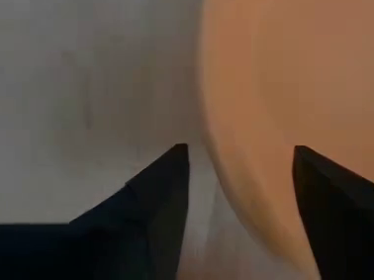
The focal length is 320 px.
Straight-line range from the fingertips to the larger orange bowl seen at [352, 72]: 7.8 cm.
